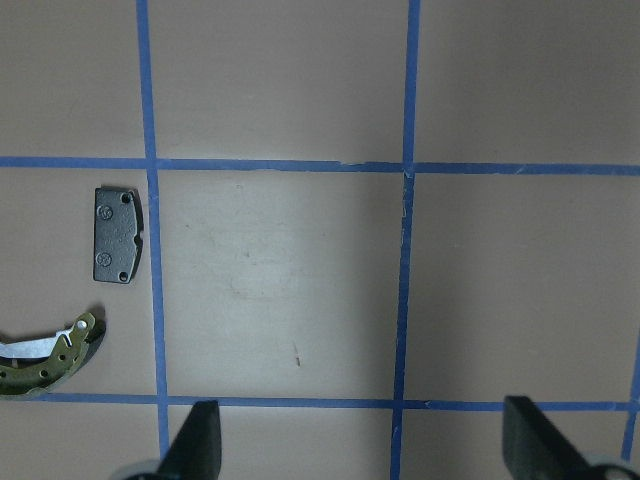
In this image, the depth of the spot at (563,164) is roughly 43 centimetres.
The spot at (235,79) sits 42 centimetres from the camera.
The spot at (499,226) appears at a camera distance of 44 centimetres.
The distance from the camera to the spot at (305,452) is 49 centimetres.
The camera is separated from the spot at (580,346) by 46 centimetres.
